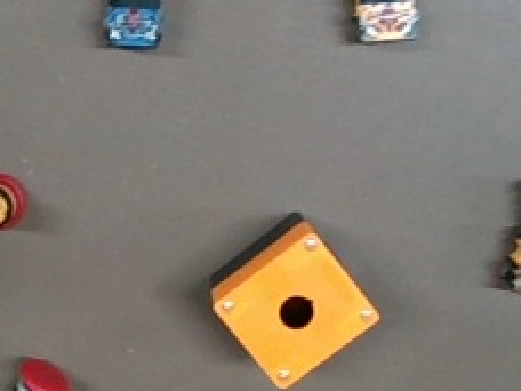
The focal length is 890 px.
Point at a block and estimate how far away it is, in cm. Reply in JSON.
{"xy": [286, 298], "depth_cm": 54.3}
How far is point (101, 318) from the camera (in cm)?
61.1
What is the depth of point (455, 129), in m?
0.588
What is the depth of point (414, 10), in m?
0.575
